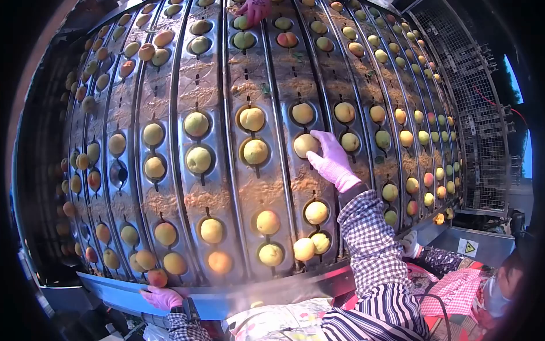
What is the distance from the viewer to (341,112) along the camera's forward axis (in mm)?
472

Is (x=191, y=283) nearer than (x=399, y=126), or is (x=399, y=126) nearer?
(x=191, y=283)

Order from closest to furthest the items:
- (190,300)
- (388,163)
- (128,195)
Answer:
(190,300), (128,195), (388,163)

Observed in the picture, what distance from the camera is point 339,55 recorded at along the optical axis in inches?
19.57

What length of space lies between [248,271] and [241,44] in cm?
66.2

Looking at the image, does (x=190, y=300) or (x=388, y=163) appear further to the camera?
(x=388, y=163)

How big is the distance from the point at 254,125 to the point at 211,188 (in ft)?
0.631

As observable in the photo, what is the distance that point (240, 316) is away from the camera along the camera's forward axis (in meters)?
0.373

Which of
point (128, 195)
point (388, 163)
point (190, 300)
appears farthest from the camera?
point (388, 163)

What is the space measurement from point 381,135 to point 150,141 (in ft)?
2.275

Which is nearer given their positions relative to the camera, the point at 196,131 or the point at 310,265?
the point at 196,131

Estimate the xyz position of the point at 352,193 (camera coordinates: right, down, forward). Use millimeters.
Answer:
(168, 48, 345)

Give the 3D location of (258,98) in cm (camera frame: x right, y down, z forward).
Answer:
(-3.8, -19.5, 45.3)

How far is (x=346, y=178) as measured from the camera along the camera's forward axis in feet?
1.147

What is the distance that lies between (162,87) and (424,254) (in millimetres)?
1064

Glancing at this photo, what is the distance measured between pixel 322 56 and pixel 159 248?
780 millimetres

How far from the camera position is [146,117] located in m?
0.397

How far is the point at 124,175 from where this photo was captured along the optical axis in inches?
15.91

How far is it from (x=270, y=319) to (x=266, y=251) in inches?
7.26

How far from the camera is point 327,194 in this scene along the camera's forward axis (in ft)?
1.529

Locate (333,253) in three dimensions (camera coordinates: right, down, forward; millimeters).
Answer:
(180, 249, 467)

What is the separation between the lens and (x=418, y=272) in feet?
1.227

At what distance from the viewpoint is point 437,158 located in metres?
0.573
